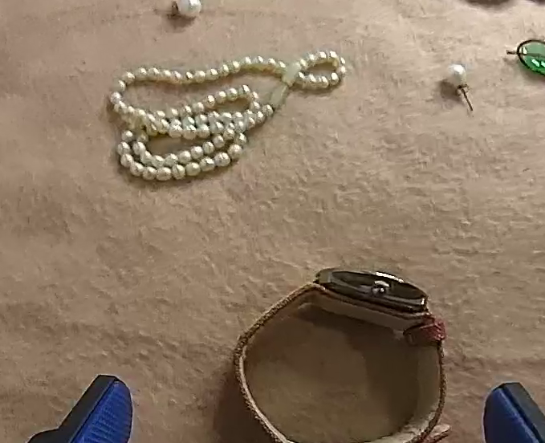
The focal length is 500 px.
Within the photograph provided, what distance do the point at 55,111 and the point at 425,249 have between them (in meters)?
0.14

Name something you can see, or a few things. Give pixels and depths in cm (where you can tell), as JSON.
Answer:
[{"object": "brown-strapped watch", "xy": [374, 294], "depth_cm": 12.9}, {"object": "pearl necklace", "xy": [187, 123]}]

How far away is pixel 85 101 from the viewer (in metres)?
0.17

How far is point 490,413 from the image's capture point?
0.337 ft

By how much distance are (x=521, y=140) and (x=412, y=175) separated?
50 millimetres

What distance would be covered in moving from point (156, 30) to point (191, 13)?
1.5 centimetres

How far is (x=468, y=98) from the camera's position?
0.17 metres

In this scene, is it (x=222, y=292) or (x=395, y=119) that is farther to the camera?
(x=395, y=119)

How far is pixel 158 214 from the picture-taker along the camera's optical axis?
6.05 inches

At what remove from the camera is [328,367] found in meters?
0.14

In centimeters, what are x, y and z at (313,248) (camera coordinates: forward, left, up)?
(15.2, -1.3, -0.8)

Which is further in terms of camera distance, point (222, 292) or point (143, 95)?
point (143, 95)

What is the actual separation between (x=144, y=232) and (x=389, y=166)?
0.08 meters

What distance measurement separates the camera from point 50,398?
0.431 feet

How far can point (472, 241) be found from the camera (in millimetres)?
154

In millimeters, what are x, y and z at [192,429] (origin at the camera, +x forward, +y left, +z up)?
(131, 24, -59)

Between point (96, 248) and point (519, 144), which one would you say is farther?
point (519, 144)

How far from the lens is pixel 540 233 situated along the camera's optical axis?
0.16 m
